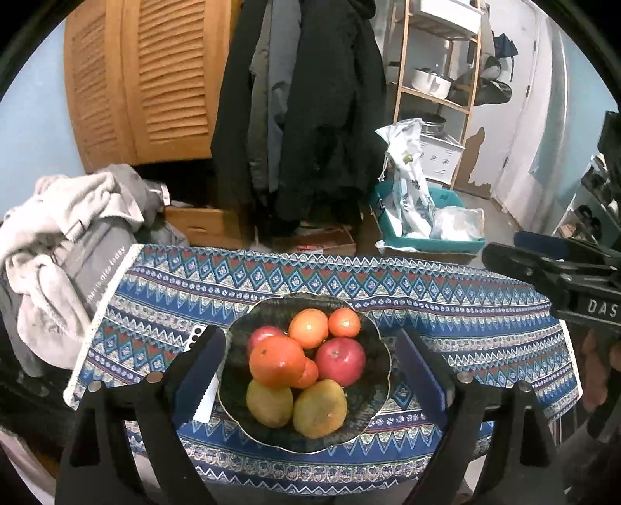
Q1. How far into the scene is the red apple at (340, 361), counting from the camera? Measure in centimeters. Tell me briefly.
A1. Depth: 29.3 cm.

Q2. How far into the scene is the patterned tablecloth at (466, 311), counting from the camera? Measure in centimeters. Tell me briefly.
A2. Depth: 42.0 cm.

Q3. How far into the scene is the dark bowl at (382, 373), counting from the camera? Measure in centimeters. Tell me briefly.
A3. Depth: 29.4 cm.

